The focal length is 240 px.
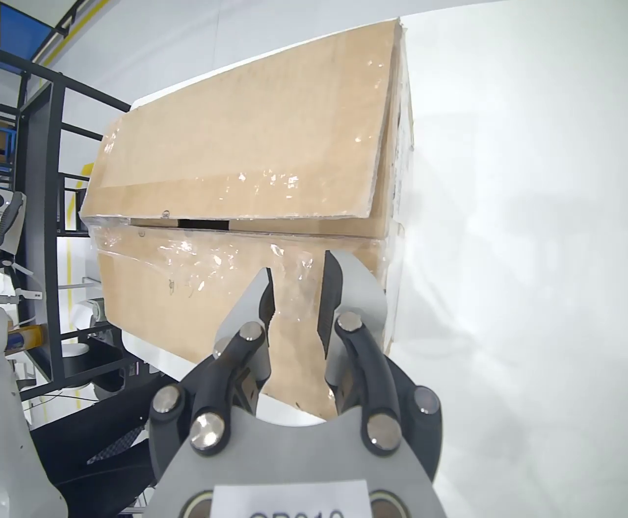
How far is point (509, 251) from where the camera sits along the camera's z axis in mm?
226

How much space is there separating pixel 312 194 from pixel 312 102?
0.188 feet

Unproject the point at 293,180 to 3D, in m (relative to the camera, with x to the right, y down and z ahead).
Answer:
(-0.006, -0.044, 0.132)

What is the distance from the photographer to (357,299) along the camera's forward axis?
9.3 centimetres

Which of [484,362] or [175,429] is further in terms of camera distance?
[484,362]

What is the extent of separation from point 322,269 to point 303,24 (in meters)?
1.340

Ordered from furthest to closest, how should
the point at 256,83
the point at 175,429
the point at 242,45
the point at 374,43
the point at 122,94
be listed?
the point at 122,94
the point at 242,45
the point at 256,83
the point at 374,43
the point at 175,429

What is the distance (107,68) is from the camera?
171.9 centimetres

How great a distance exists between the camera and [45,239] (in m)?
0.511

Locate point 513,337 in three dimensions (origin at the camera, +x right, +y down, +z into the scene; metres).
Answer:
(0.213, 0.079, 0.228)

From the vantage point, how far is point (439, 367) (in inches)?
10.27

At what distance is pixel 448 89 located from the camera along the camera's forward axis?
0.244 meters

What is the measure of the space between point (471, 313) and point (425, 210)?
121mm

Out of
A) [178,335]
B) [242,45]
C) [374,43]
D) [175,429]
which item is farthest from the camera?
[242,45]

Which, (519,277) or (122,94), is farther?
(122,94)

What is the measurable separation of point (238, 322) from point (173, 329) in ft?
0.509

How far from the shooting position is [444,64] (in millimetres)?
244

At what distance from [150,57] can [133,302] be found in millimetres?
2020

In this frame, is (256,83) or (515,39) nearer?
(256,83)

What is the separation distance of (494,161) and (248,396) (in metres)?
0.299

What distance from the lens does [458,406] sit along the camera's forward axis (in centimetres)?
25.2

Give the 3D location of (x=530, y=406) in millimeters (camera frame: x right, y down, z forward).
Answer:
(232, 150, 222)

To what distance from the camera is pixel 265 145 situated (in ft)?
0.473
